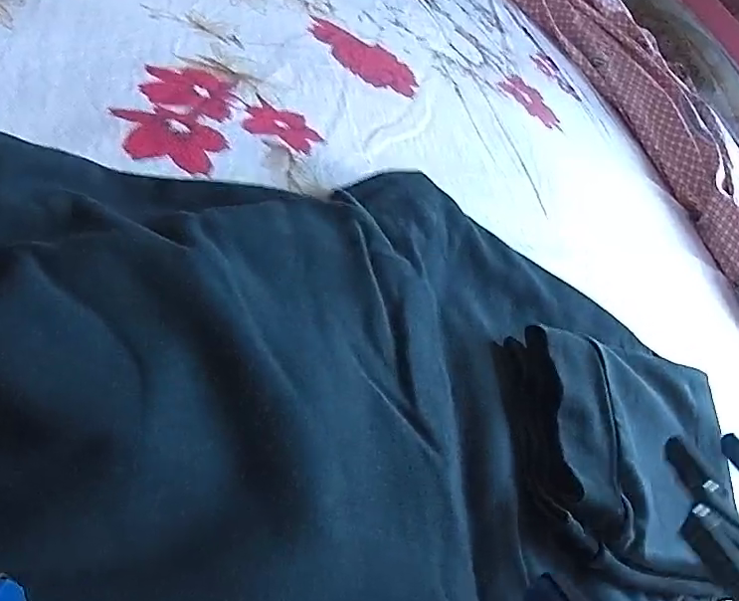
Pixel 532,477 has a depth from the camera of 303 mm.
Relative to the camera, pixel 306,12 sits at a depth of 473 mm.
The depth gap between pixel 86,346 and the farther pixel 300,219 is 101 mm.
Straight-line distance, pixel 427,8 to pixel 306,12: 261 mm.
